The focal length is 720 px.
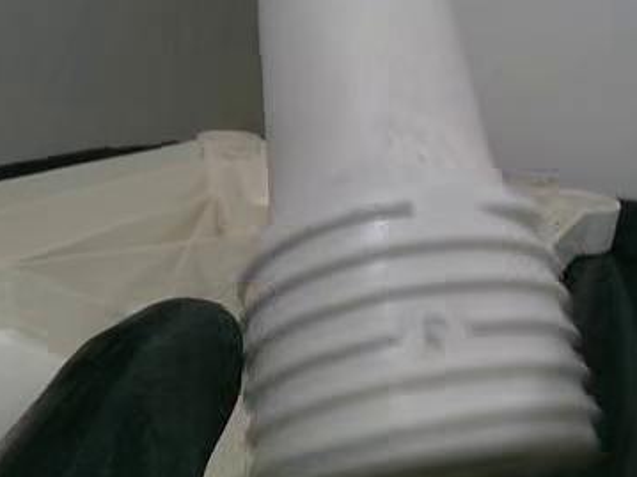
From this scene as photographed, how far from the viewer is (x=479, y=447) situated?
0.247 feet

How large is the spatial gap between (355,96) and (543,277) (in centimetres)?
4.0

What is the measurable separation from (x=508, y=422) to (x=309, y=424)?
2.3 centimetres

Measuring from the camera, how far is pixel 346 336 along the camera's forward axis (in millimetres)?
83

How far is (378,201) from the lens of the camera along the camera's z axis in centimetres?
9.0

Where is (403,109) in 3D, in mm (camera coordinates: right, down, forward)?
(13, -19, 105)

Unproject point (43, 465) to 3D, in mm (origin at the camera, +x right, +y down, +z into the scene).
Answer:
(-23, 19, 63)

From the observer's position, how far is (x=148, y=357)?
77 mm

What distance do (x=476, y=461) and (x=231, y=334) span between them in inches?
1.29

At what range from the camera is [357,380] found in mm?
80

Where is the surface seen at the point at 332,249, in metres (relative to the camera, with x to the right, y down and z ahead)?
(0.002, 0.001, 0.088)

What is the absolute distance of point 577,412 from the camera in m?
0.085

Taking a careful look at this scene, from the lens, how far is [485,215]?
8.9 cm

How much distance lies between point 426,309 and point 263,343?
0.074 ft

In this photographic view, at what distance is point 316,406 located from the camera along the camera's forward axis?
0.271ft

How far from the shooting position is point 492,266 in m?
0.084
